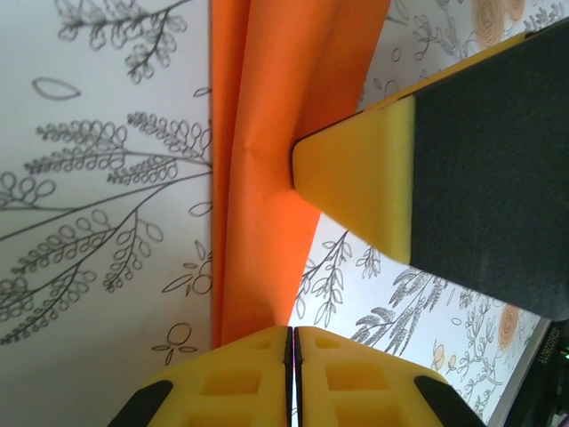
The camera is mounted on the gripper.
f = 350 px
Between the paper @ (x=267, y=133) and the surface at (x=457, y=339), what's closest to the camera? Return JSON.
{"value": "paper @ (x=267, y=133)"}
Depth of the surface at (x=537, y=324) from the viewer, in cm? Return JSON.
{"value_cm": 30.0}
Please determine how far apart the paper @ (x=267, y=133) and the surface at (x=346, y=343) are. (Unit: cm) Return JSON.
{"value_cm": 5.3}
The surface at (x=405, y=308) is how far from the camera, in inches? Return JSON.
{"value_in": 5.9}
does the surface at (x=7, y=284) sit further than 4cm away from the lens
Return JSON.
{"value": true}
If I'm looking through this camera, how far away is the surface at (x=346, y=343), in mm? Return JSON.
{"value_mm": 77}
